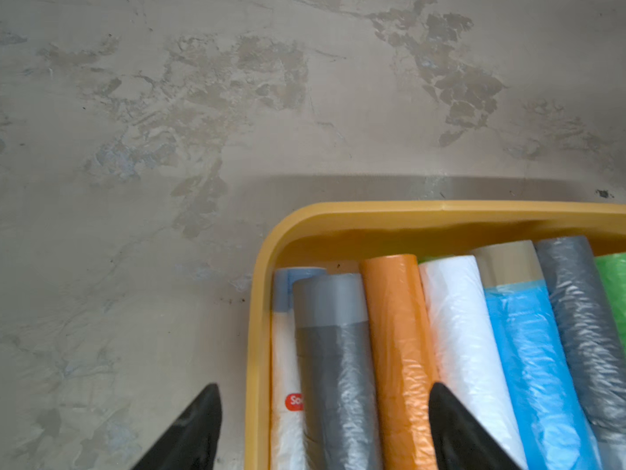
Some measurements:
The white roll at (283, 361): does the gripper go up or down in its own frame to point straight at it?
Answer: In the gripper's own frame, the vertical direction toward the white roll at (283, 361) is down.
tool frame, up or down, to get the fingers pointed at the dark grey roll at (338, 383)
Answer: To aim directly at the dark grey roll at (338, 383), the end effector must shift, in its own frame, down.
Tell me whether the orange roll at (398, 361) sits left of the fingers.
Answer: no
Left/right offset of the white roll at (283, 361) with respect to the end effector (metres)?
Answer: Taken left-right from the claw, the white roll at (283, 361) is located 0.029 m to the left.
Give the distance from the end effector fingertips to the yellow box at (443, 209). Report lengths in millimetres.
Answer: The distance from the fingertips to the yellow box at (443, 209) is 157 mm.
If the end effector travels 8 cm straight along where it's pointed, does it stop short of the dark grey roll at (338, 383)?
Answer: no
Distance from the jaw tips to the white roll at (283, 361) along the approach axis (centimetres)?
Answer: The approach depth from the fingertips to the white roll at (283, 361) is about 8.0 cm.
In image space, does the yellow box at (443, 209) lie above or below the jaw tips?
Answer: The yellow box at (443, 209) appears above the jaw tips in the shot.
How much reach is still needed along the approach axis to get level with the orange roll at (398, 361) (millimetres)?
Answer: Measured along the approach axis, the fingertips are short of the orange roll at (398, 361) by 63 mm.
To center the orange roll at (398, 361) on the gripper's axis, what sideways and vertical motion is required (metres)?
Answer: The sideways and vertical offset from the gripper's axis to the orange roll at (398, 361) is 0.044 m to the right and 0.061 m down.
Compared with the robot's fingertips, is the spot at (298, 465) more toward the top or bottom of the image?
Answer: The spot at (298, 465) is closer to the bottom edge than the robot's fingertips.
